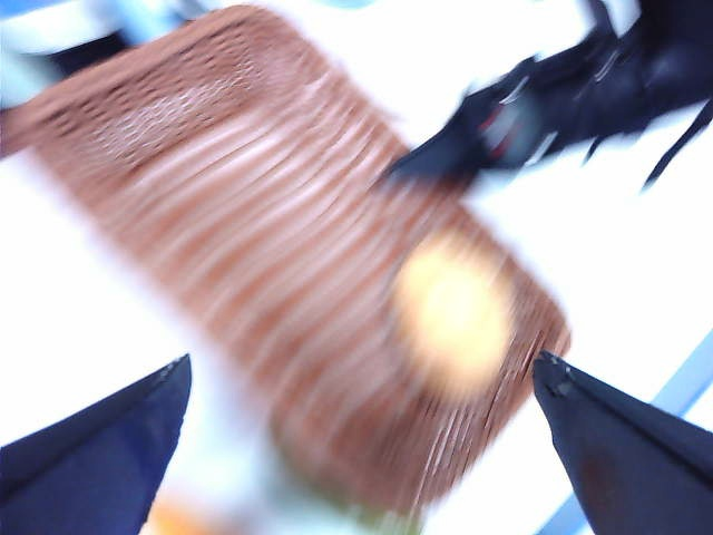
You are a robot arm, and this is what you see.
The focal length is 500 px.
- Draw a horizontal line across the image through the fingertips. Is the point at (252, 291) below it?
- No.
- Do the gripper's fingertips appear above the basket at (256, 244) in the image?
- No.
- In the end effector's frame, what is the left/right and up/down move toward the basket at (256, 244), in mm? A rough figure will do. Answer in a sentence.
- To line the gripper up with the basket at (256, 244) in its own frame, it should move 76 millimetres left and 37 millimetres down.
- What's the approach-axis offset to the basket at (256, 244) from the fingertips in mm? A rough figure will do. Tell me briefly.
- Roughly 224 millimetres ahead of the tips.
